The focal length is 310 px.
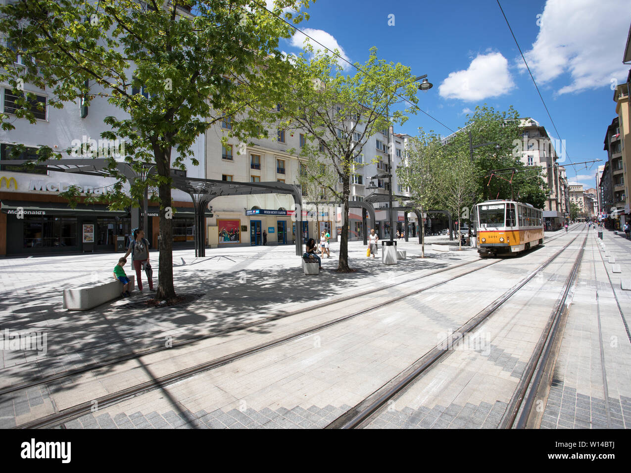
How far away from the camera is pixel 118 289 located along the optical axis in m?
8.59

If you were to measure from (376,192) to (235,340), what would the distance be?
49.9 metres

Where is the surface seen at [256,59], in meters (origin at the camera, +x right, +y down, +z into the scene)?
(-1.57, -4.70, 8.27)

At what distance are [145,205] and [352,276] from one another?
34.1ft

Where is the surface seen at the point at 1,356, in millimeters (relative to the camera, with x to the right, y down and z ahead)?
(-4539, 1741, 4538)

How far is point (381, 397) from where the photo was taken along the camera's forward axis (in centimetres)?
324

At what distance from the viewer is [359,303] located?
300 inches

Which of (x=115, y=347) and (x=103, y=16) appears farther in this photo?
(x=103, y=16)

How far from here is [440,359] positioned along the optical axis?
423 centimetres

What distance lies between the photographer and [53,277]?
1231 centimetres

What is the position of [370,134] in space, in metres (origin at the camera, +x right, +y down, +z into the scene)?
(2.41, -4.44, 13.53)

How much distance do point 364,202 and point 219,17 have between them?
19.8 meters

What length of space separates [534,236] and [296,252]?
16.6 m

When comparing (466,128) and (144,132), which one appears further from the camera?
(466,128)

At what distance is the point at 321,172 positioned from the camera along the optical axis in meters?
15.2

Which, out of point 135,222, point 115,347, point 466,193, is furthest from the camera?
point 466,193

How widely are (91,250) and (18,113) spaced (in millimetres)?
21599

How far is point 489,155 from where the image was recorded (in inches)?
1376

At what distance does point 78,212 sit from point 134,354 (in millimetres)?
24891

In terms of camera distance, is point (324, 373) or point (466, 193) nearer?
point (324, 373)

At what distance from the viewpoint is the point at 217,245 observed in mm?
32577

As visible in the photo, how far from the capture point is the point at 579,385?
347cm
